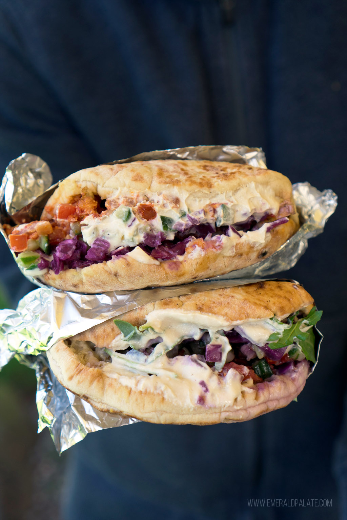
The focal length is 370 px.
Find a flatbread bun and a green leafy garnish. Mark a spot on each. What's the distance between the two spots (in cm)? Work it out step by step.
Flatbread bun: pixel (186, 385), depth: about 19.9 cm
Green leafy garnish: pixel (298, 334), depth: about 21.2 cm
Gap in the image plane: about 7.0 cm
Depth gap = 21.2 - 19.9 = 1.3 cm
Total distance = sqrt(gap in the image plane^2 + depth gap^2) = sqrt(7.0^2 + 1.3^2) = 7.1 cm
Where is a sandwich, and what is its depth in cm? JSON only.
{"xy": [154, 224], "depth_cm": 20.5}
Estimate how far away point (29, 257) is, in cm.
21.0
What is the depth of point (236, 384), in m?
0.203
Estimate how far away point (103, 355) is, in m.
0.224
